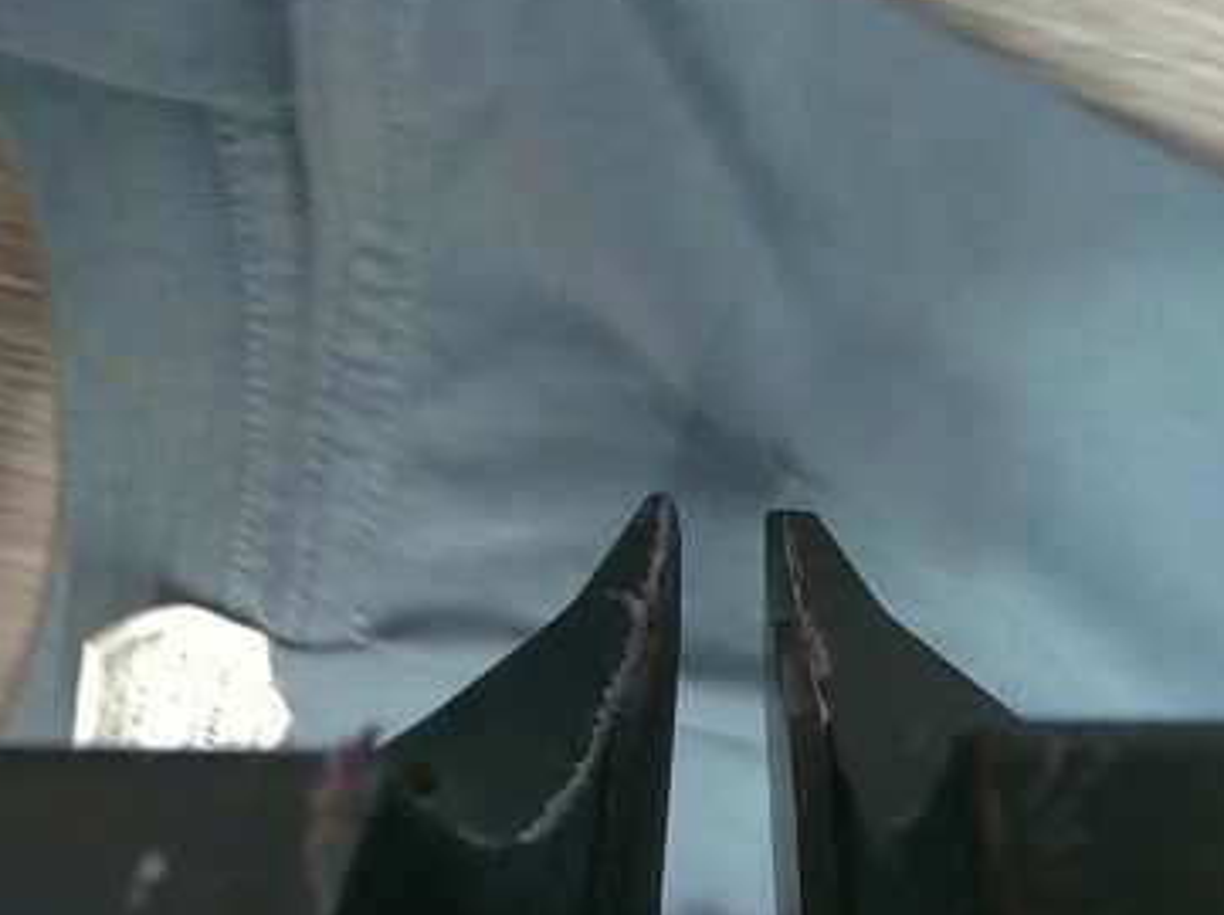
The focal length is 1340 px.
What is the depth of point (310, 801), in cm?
3.4
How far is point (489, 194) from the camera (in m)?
0.147
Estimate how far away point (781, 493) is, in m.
0.167
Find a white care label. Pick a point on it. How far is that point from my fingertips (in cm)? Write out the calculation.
Where the fingertips would meet: pixel (728, 526), depth ≈ 14.9 cm
White care label: pixel (181, 679), depth ≈ 17.1 cm
Forward = object depth - fingertip depth = 17.1 - 14.9 = 2.2 cm
Right of the fingertips ≈ -7.1 cm
Down from the fingertips ≈ 2.3 cm
Distance = √(forward² + right² + down²) = √(2.2² + (-7.1)² + 2.3²) = 7.8 cm
